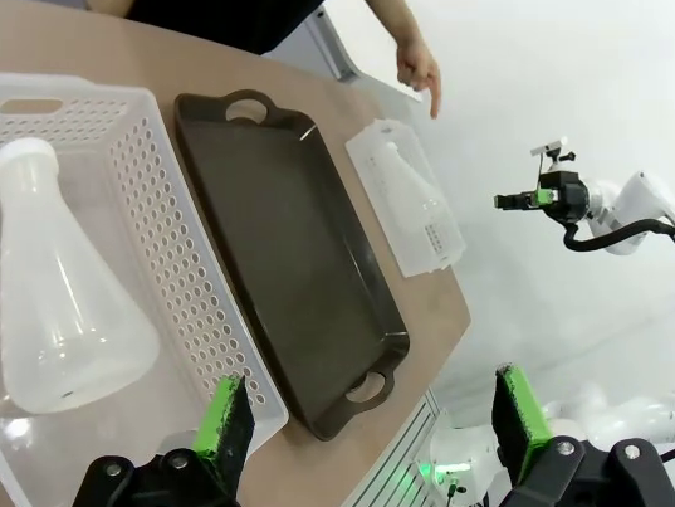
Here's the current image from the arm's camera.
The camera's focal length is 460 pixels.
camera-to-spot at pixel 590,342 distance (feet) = 5.2
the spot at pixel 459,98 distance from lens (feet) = 4.9
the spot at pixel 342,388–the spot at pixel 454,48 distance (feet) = 4.3
